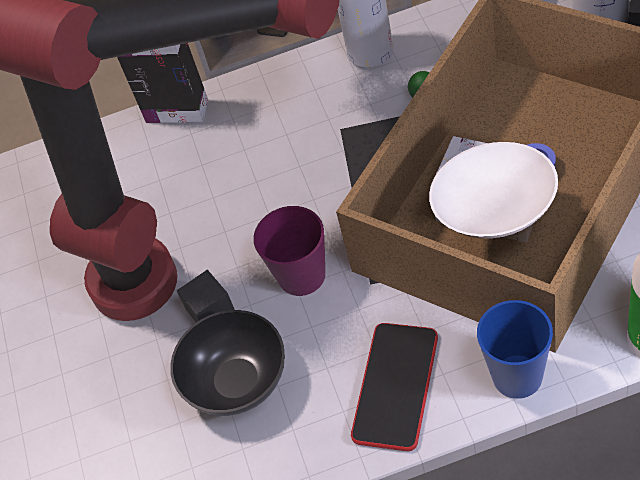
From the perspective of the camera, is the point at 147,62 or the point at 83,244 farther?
the point at 147,62

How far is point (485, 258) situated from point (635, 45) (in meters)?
0.31

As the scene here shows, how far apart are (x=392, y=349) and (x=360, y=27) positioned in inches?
17.51

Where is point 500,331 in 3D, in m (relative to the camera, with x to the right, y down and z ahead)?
(0.193, 0.098, 1.252)

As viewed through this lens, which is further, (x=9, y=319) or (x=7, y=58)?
(x=9, y=319)

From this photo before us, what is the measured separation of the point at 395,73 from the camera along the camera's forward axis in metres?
1.56

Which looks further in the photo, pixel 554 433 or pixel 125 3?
pixel 554 433

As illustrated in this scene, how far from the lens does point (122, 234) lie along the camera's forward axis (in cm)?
129.4

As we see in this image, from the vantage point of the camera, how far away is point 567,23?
1.42 metres

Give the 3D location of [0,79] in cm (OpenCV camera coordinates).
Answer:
(-80.1, -40.3, 294.3)

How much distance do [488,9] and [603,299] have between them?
0.40 m

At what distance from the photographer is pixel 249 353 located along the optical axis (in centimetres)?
134.6

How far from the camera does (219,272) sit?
142.5 centimetres

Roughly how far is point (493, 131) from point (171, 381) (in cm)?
50.7

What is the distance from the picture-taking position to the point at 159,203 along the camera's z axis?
4.935ft

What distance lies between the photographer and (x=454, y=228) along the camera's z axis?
1.27 m

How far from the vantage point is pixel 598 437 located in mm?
2128

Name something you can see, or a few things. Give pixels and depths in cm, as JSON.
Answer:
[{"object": "cup", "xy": [515, 342], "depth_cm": 127.0}]
